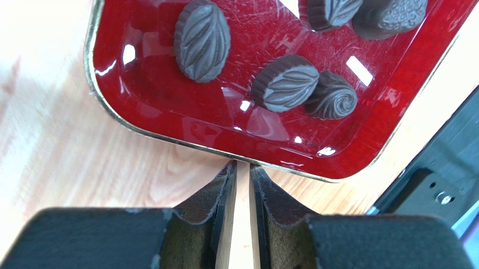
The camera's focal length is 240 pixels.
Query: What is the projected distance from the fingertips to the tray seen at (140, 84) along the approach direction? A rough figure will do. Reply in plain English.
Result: About 0.01 meters along the axis.
